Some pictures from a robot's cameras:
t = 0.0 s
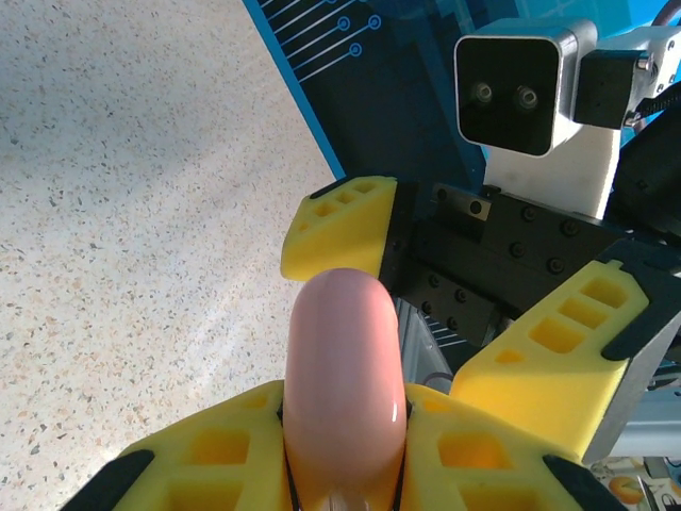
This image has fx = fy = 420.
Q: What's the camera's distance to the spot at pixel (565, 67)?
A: 12.7 centimeters.
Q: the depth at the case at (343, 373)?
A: 6.4 centimeters.
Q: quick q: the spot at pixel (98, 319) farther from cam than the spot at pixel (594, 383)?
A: Yes.
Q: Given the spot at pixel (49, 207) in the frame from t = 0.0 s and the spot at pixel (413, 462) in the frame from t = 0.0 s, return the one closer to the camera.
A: The spot at pixel (413, 462) in the frame from t = 0.0 s.
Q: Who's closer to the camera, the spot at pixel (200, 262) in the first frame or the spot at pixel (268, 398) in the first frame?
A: The spot at pixel (268, 398) in the first frame.
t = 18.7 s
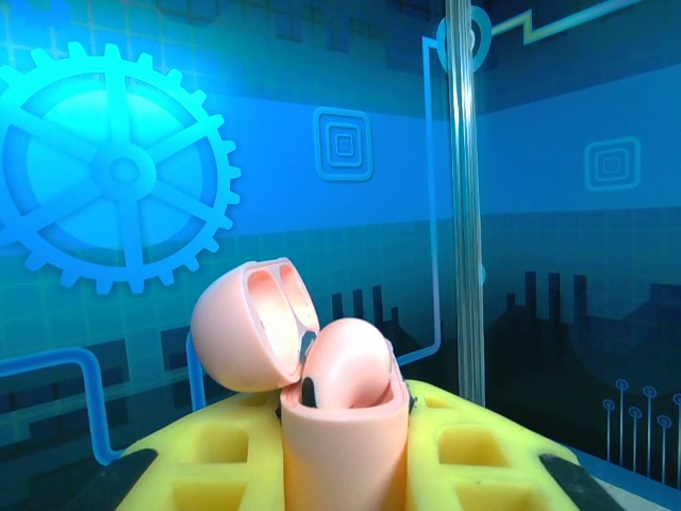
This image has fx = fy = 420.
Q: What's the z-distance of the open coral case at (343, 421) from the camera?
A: 5.8 centimeters.
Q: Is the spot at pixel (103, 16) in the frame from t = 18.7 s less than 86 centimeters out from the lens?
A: Yes.
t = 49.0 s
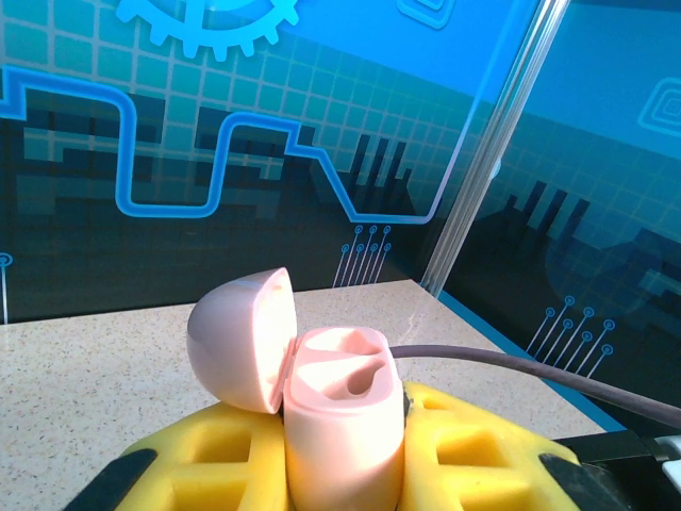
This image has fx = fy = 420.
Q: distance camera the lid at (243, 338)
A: 6.4 centimeters.
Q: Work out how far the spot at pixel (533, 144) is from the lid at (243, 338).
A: 85.2 centimeters.
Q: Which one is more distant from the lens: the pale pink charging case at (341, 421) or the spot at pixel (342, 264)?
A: The spot at pixel (342, 264).
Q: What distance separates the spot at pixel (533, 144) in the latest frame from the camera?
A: 78.9 centimeters.
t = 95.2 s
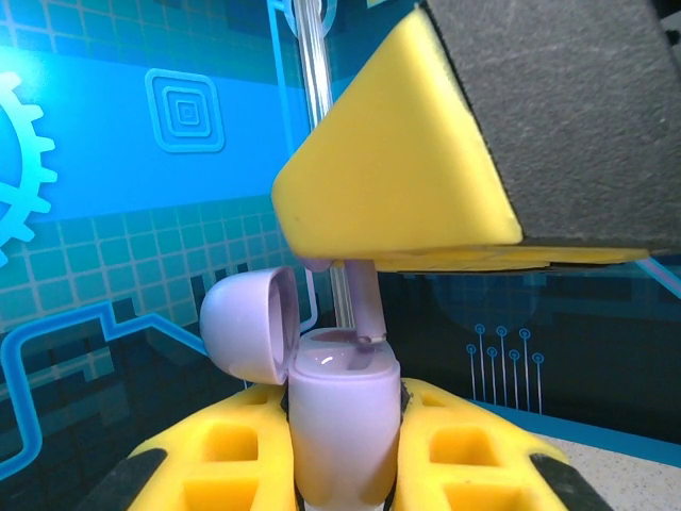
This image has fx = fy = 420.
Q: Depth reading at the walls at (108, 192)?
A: 52.3 centimeters.
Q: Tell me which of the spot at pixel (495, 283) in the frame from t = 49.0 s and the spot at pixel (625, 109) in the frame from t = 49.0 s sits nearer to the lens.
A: The spot at pixel (625, 109) in the frame from t = 49.0 s.
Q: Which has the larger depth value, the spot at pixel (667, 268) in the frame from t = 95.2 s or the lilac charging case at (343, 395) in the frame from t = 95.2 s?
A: The spot at pixel (667, 268) in the frame from t = 95.2 s.
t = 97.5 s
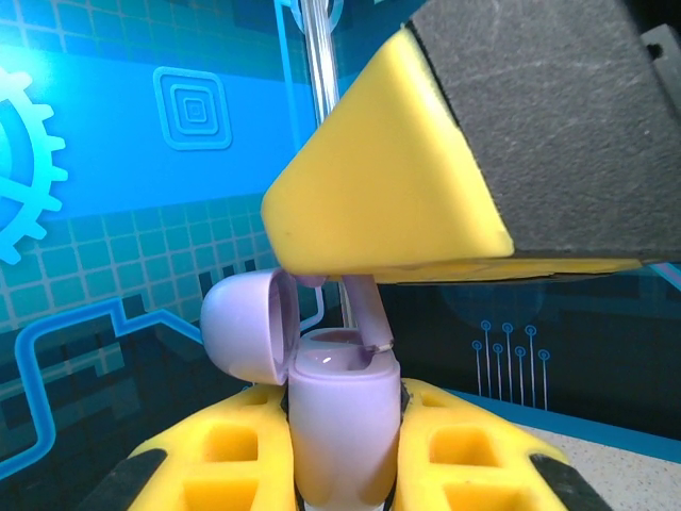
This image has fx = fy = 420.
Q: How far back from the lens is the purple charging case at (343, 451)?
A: 6.6 centimeters.
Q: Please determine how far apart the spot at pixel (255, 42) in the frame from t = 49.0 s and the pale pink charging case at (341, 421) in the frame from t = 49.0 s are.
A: 54.5 centimeters.
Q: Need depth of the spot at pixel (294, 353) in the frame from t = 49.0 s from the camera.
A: 8.6 centimeters.
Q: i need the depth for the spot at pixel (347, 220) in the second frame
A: 68.5 centimeters.
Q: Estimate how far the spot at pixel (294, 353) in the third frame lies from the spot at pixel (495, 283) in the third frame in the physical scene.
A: 85.0 centimeters.
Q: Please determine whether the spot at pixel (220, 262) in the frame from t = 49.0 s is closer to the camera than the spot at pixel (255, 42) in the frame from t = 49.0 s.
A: No.
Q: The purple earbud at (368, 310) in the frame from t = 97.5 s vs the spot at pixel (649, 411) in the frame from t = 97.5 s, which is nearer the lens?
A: The purple earbud at (368, 310) in the frame from t = 97.5 s.
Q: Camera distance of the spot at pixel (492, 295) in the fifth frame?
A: 69.3 centimeters.
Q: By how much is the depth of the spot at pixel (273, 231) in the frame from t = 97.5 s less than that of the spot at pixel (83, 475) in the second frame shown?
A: 40.0 centimeters.
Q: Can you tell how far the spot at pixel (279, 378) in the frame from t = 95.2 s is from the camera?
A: 7.1 centimeters.
